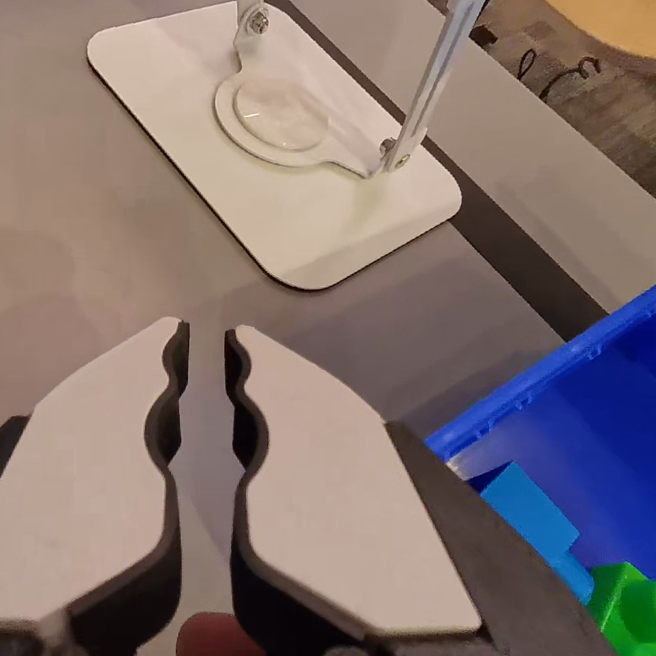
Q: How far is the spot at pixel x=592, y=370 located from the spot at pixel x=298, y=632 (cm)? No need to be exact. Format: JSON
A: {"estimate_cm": 33}
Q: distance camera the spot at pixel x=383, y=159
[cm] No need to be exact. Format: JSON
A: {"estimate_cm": 35}
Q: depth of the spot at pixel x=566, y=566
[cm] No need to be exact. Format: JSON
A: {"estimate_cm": 24}
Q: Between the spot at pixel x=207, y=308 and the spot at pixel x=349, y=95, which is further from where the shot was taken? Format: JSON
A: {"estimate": "spot at pixel x=349, y=95"}
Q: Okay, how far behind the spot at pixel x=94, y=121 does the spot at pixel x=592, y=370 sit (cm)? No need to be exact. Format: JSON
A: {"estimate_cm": 5}
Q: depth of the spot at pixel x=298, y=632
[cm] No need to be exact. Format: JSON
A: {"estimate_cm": 7}
